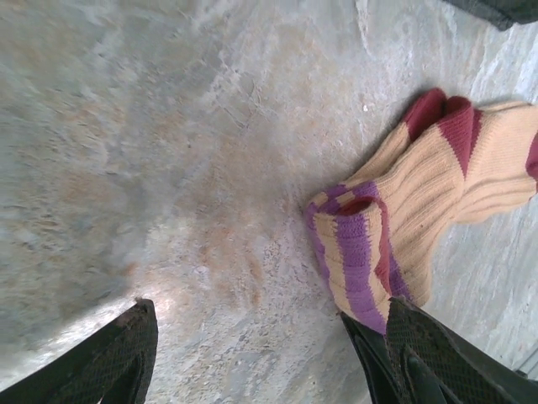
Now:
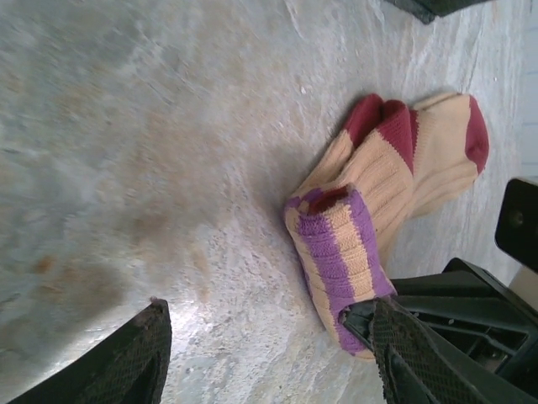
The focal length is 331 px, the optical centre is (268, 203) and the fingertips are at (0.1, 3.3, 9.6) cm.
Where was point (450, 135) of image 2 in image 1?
[513, 146]
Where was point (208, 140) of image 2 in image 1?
[273, 159]
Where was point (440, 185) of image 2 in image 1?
[493, 195]
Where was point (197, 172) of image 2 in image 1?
[260, 189]
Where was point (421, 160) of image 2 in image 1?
[477, 163]
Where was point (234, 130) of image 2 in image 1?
[296, 150]
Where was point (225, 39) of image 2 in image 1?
[297, 62]
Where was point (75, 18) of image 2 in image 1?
[169, 54]
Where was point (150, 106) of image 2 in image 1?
[224, 130]
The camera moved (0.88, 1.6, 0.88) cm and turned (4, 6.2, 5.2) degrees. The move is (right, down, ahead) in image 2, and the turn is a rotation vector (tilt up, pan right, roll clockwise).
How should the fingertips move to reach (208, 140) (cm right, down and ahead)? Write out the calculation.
Same point in image 1: (273, 159)
Lens distortion: small
Without the rotation = (273, 159) rotated by (-4, -6.2, -5.2) degrees = (234, 184)
Parallax in y = 184 - 140 = 44 px
Pixels from centre = 184 - 203 = -19 px
Depth = (focal length · move down - pixels from centre · move ahead) / parallax = (331 · 1.6 - (-19) · 0.88) / 44 = (529.6 - (-16.72)) / 44 = 546.32 / 44 = 12.4 cm
Right of the camera = (x - centre x) · depth / focal length = (208 - 268) · 12.4 / 331 = -2.2 cm
Down from the camera = (y - centre y) · depth / focal length = (140 - 203) · 12.4 / 331 = -2.4 cm
From the fingertips = (right, down, depth) - fingertips = (-2.2, -2.4, 12.4) - (0.1, 3.3, 9.6) = (-2.3, -5.7, 2.8) cm
Between the fingers? no
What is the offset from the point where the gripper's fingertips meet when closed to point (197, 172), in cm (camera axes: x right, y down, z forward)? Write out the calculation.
Same point in image 1: (260, 189)
Lens distortion: small
Without the rotation = (260, 189) rotated by (-4, -6.2, -5.2) degrees = (224, 215)
Parallax in y = 215 - 172 = 43 px
Pixels from centre = 215 - 203 = 12 px
Depth = (focal length · move down - pixels from centre · move ahead) / parallax = (331 · 1.6 - 12 · 0.88) / 43 = (529.6 - 10.56) / 43 = 519.04 / 43 = 12.1 cm
Right of the camera = (x - centre x) · depth / focal length = (197 - 268) · 12.1 / 331 = -2.6 cm
Down from the camera = (y - centre y) · depth / focal length = (172 - 203) · 12.1 / 331 = -1.1 cm
From the fingertips = (right, down, depth) - fingertips = (-2.6, -1.1, 12.1) - (0.1, 3.3, 9.6) = (-2.7, -4.4, 2.5) cm
Between the fingers? no
